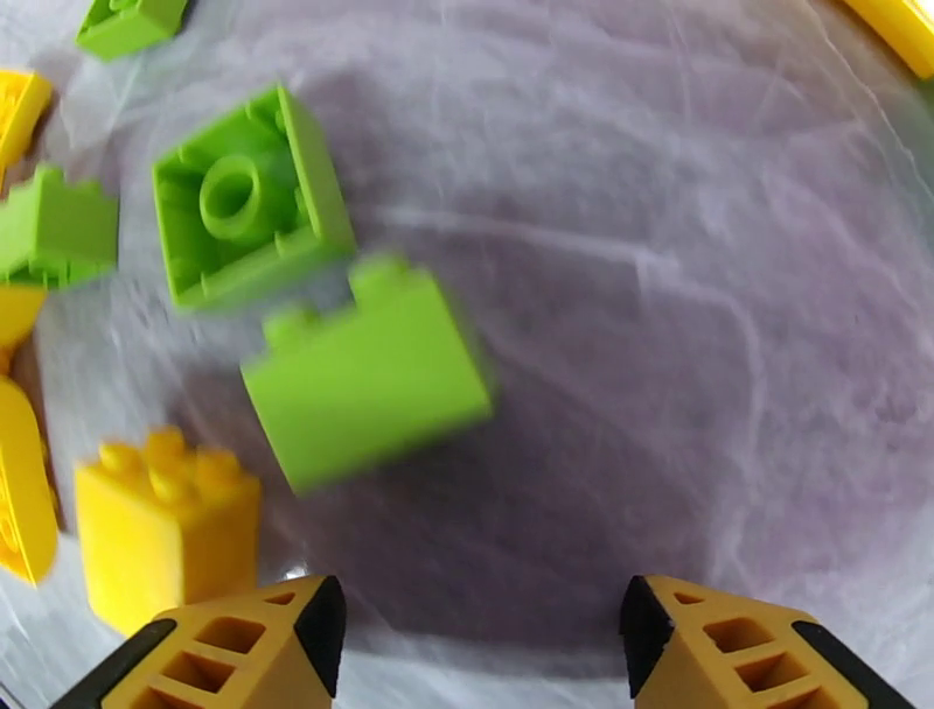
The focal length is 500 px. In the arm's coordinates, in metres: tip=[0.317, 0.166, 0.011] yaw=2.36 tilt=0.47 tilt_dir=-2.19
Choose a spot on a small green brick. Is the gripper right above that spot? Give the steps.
Small green brick: at (79, 254)
Going straight down, the gripper lands at: (492, 591)
Error right in the image ≈ -0.097 m
Error up in the image ≈ 0.075 m
Image right, in the arm's axes = (cos(yaw), sin(yaw)) = (cos(2.36), sin(2.36)) = (-0.710, 0.704)
Image up, in the arm's axes = (-sin(yaw), cos(yaw)) = (-0.704, -0.710)
Move = error right · image right + error up · image up = -0.097 · (-0.710, 0.704) + 0.075 · (-0.704, -0.710) = (0.016, -0.122) m
Goal = tip + move = (0.317, 0.166) + (0.016, -0.122) = (0.333, 0.044) m
Length of the move = √(0.016² + (-0.122)²) = 0.123 m
Lined up (within 0.02 m)? 0.123 ≥ 0.02, so no
